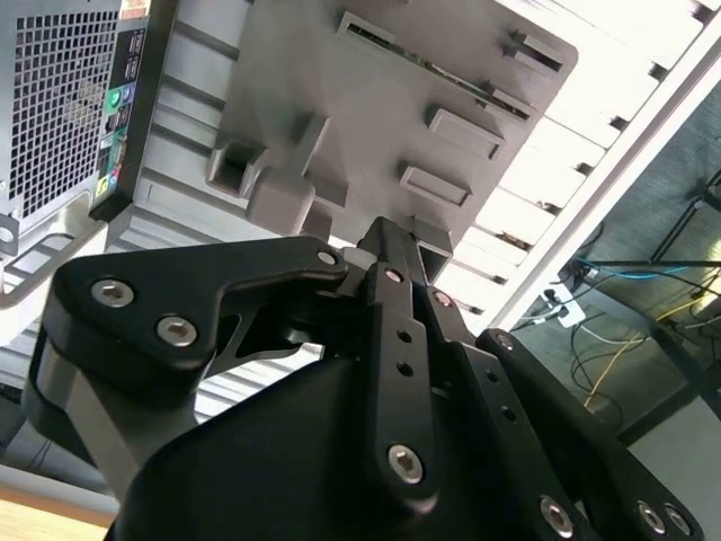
Operator: Can you tell if the surface at column 156, row 324 is more than 5 in away from the camera? (Y/N)
Robot: N
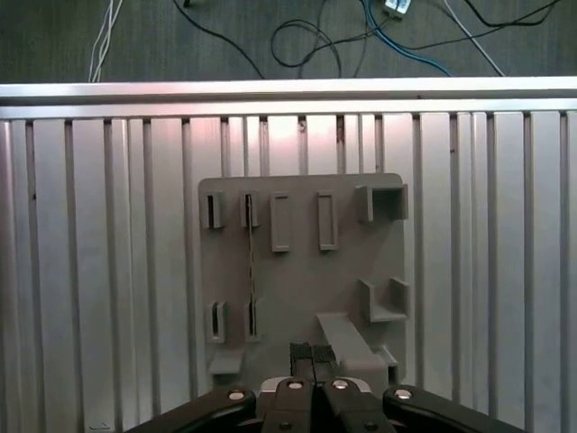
Operator: Can you tell if the surface at column 425, row 168 is more than 21 in away from the camera? (Y/N)
Robot: N
